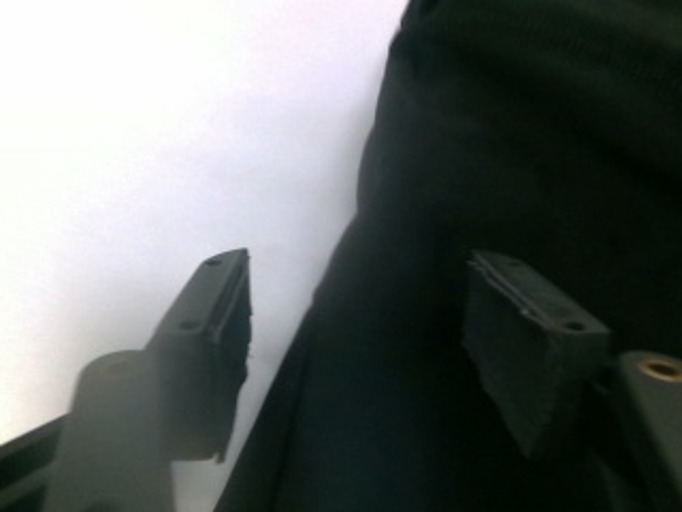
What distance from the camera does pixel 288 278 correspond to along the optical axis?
12.3 cm

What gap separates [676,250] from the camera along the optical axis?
0.13m

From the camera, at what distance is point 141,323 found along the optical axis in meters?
0.12

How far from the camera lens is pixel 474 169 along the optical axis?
13.5cm

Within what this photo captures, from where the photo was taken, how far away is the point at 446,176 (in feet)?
0.43

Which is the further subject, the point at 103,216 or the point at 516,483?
the point at 103,216

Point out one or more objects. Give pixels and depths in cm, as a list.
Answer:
- garment [559, 161]: 14.9 cm

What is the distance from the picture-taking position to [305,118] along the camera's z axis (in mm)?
163

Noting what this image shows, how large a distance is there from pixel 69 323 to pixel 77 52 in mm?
116

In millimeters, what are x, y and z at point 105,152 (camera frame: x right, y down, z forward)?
(-79, -35, 151)

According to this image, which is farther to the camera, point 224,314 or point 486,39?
point 486,39

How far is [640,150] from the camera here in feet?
0.47

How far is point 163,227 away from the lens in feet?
0.45

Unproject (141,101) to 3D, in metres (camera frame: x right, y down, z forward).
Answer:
(-0.072, -0.056, 0.164)

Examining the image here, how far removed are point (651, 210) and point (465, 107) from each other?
63 mm

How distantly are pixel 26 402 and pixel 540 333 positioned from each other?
0.387 feet

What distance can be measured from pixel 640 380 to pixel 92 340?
12.0 centimetres

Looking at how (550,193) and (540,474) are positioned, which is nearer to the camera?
(540,474)
